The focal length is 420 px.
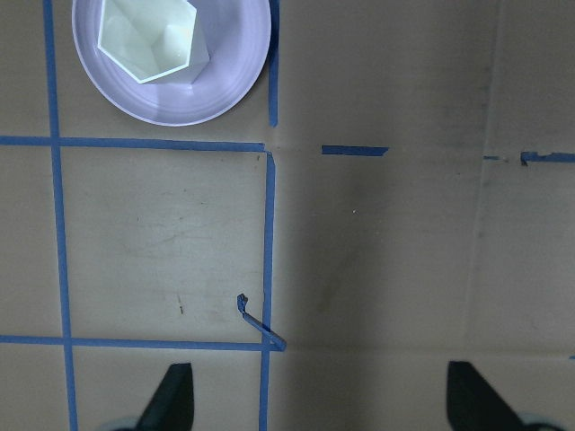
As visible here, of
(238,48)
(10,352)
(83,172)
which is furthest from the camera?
(10,352)

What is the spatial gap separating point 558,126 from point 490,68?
0.101m

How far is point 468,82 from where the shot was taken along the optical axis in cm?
45.3

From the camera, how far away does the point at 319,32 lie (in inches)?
17.44

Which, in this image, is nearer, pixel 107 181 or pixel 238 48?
pixel 238 48

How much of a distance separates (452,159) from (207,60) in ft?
0.951

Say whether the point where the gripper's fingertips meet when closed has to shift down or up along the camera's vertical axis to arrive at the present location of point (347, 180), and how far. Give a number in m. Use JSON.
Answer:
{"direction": "up", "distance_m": 0.100}

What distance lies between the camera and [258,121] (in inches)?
18.10

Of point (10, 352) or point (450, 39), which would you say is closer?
point (450, 39)

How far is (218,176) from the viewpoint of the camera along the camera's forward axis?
0.471 m

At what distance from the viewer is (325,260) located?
1.605 ft

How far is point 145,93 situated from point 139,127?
0.124ft

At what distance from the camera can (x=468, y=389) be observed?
12.8cm

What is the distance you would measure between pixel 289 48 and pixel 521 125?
0.269 m

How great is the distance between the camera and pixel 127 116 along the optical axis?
45.9 centimetres

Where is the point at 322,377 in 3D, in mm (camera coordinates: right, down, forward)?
(40, 199, 516)

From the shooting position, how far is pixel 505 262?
0.490m

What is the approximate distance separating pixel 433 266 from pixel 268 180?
0.716 feet

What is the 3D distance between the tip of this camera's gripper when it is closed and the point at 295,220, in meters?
0.325

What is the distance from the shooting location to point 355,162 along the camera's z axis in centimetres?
46.8

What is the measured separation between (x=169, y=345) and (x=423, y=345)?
1.016 ft

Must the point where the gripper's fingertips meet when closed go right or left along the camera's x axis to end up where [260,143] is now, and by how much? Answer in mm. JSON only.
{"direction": "left", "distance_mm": 45}

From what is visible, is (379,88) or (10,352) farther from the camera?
(10,352)

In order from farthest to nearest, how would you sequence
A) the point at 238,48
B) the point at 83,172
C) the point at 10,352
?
1. the point at 10,352
2. the point at 83,172
3. the point at 238,48

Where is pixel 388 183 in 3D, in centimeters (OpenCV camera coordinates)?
(11.2, -3.8, 47.3)

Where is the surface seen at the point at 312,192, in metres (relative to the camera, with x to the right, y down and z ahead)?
(0.025, -0.028, 0.475)

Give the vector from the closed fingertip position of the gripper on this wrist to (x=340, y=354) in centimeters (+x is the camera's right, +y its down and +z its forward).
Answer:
(5.0, 11.1, 35.0)
